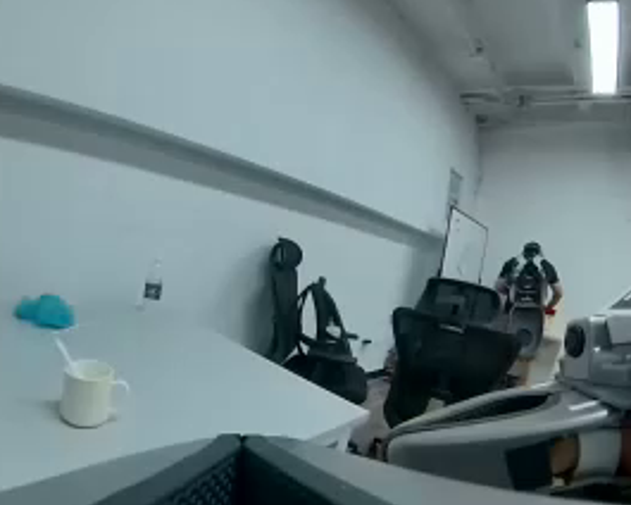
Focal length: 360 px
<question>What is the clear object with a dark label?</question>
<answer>It is a small plastic bottle.</answer>
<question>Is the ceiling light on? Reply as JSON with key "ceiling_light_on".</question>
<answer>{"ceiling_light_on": true}</answer>
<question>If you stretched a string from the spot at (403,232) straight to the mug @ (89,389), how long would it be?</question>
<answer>approximately 3.130 metres</answer>
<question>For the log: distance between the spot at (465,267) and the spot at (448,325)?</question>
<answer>approximately 2.517 metres</answer>
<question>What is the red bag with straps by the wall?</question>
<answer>The bag with straps by the wall is black, not red, and looks like a backpack.</answer>
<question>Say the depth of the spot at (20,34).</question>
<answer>approximately 0.828 metres</answer>
